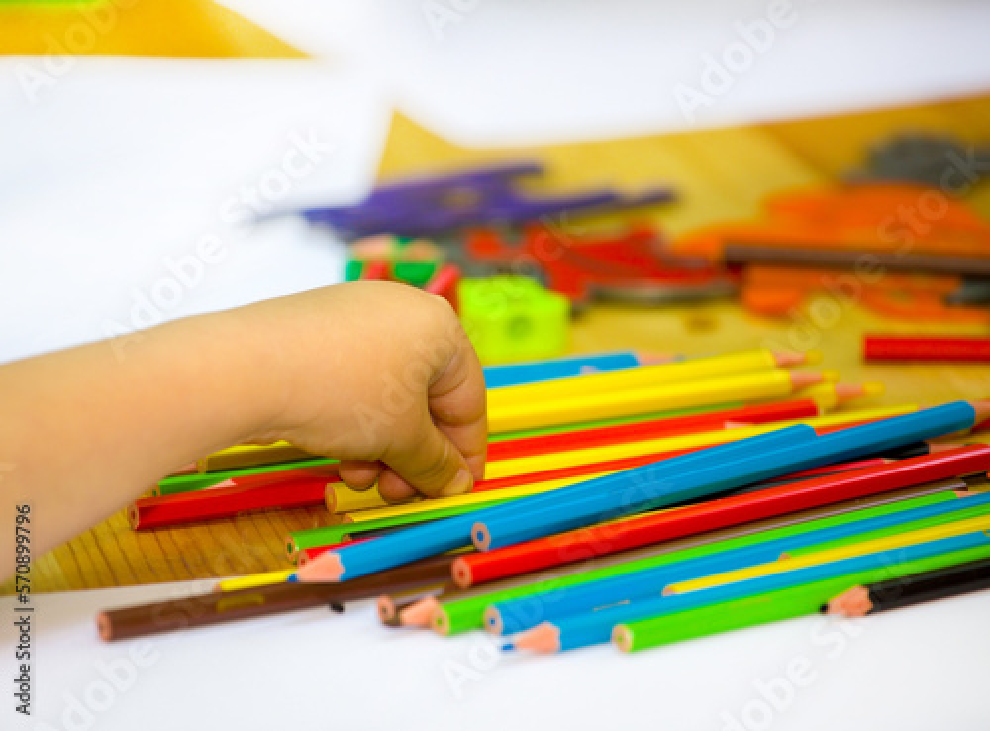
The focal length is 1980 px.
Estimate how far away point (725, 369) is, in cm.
59.4
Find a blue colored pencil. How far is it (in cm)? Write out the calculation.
Location: (460, 523)
Endpoints: (297, 575), (812, 428)
Size in pixels = √((812 - 297)² + (575 - 428)²) = 536 px
Actual size ≈ 12.8 cm
Depth = focal length · actual size / size in pixels = 1980 · 12.8 / 536 = 47.3 cm
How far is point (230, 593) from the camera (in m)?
0.471
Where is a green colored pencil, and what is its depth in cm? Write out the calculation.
Location: (541, 591)
Endpoints: (434, 619), (949, 492)
Size in pixels = √((949 - 434)² + (619 - 492)²) = 530 px
Actual size ≈ 12.4 cm
Depth = focal length · actual size / size in pixels = 1980 · 12.4 / 530 = 46.3 cm
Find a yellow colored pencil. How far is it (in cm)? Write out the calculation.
Location: (589, 456)
Endpoints: (331, 512), (909, 405)
Size in pixels = √((909 - 331)² + (512 - 405)²) = 588 px
Actual size ≈ 15.8 cm
Depth = focal length · actual size / size in pixels = 1980 · 15.8 / 588 = 53.2 cm
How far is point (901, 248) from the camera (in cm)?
71.4
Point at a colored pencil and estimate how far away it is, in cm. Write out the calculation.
Location: (692, 543)
Endpoints: (438, 607), (965, 484)
Size in pixels = √((965 - 438)² + (607 - 484)²) = 541 px
Actual size ≈ 14.3 cm
Depth = focal length · actual size / size in pixels = 1980 · 14.3 / 541 = 52.3 cm
